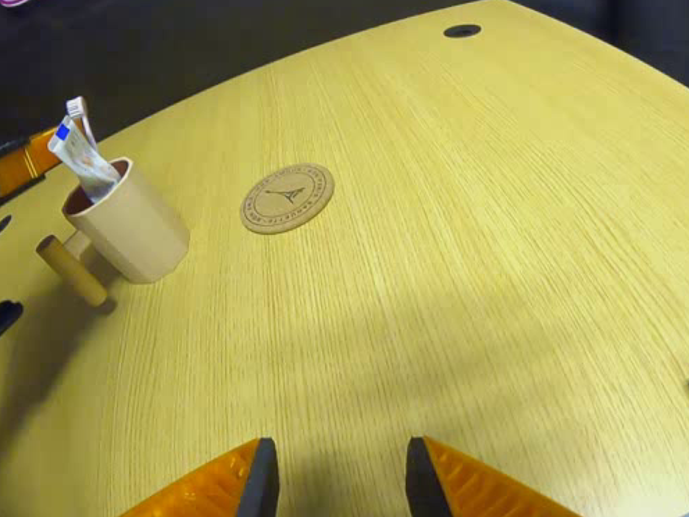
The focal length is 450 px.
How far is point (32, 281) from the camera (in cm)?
47.5
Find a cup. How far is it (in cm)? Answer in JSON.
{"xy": [131, 221], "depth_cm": 34.3}
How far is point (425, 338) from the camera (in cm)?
25.3
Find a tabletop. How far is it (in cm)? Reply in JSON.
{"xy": [497, 296], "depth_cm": 25.4}
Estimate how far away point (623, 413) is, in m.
0.177
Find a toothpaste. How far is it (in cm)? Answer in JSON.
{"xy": [82, 152], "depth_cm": 30.8}
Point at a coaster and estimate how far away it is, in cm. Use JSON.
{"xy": [286, 199], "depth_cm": 39.1}
